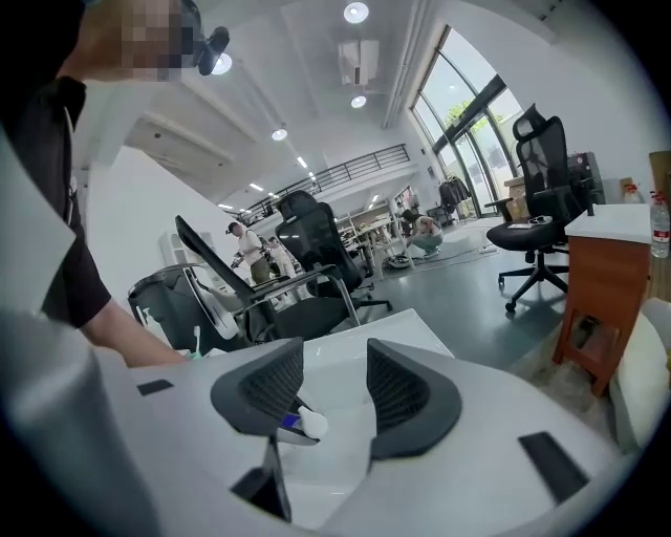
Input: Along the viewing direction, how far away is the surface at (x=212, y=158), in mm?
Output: About 4473 millimeters.
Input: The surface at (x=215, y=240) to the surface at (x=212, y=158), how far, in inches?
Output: Looks like 178.6 inches.
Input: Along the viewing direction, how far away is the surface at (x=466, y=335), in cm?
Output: Its depth is about 70.6 centimeters.
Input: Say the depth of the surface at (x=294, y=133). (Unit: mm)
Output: 4757 millimeters, roughly.
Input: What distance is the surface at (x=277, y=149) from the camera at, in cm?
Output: It's about 507.1 centimeters away.
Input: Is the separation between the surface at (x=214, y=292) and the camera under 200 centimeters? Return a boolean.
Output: True
